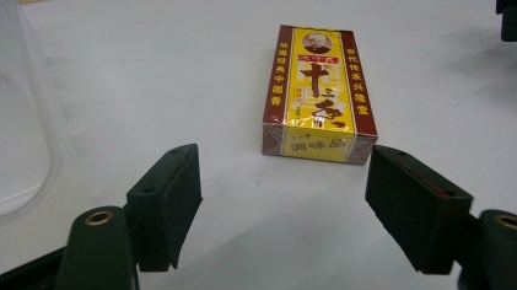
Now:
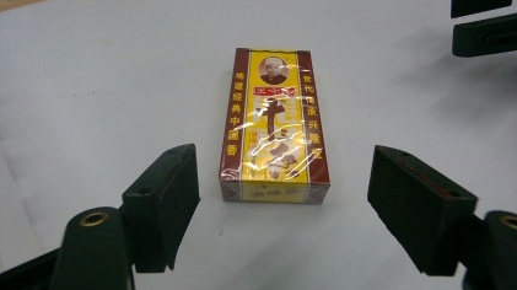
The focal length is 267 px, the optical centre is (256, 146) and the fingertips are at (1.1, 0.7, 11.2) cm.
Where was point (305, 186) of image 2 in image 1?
[351, 137]
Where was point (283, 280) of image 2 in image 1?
[318, 242]
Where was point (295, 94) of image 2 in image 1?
[339, 62]
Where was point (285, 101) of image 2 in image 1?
[329, 67]
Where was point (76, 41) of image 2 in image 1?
[128, 20]
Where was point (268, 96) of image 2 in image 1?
[312, 62]
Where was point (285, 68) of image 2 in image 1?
[328, 42]
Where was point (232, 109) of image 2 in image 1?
[276, 70]
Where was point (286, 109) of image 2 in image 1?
[330, 73]
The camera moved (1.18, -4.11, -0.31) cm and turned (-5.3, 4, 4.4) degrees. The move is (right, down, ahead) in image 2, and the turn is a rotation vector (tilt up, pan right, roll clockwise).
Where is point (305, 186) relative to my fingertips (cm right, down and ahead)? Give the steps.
Match in image 1: (351, 137)
Lens distortion: small
Corrected for the turn = (351, 137) rotated by (5.3, -4, -4.4) degrees = (329, 106)
Parallax in y = 106 - 186 = -80 px
Pixels from centre = 106 - 146 = -40 px
Depth = (focal length × move down - pixels from centre × move ahead) / parallax = (267 × (-4.11) - (-40) × (-0.31)) / (-80) = (-1097.37 - 12.4) / (-80) = -1109.77 / (-80) = 13.9 cm
Right of the camera = (x - centre x) × depth / focal length = (305 - 256) × 13.9 / 267 = 2.6 cm
Down from the camera = (y - centre y) × depth / focal length = (186 - 146) × 13.9 / 267 = 2.1 cm
From the fingertips = (right, down, depth) - fingertips = (2.6, 2.1, 13.9) - (1.1, 0.7, 11.2) = (1.5, 1.4, 2.7) cm
Between the fingers? no
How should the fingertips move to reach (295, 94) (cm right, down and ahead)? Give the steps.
Match in image 1: (339, 62)
Lens distortion: small
Corrected for the turn = (339, 62) rotated by (5.3, -4, -4.4) degrees = (314, 30)
Parallax in y = 30 - 94 = -64 px
Pixels from centre = 30 - 146 = -116 px
Depth = (focal length × move down - pixels from centre × move ahead) / parallax = (267 × (-4.11) - (-116) × (-0.31)) / (-64) = (-1097.37 - 35.96) / (-64) = -1133.33 / (-64) = 17.7 cm
Right of the camera = (x - centre x) × depth / focal length = (295 - 256) × 17.7 / 267 = 2.6 cm
Down from the camera = (y - centre y) × depth / focal length = (94 - 146) × 17.7 / 267 = -3.4 cm
From the fingertips = (right, down, depth) - fingertips = (2.6, -3.4, 17.7) - (1.1, 0.7, 11.2) = (1.5, -4.1, 6.5) cm
Between the fingers? no
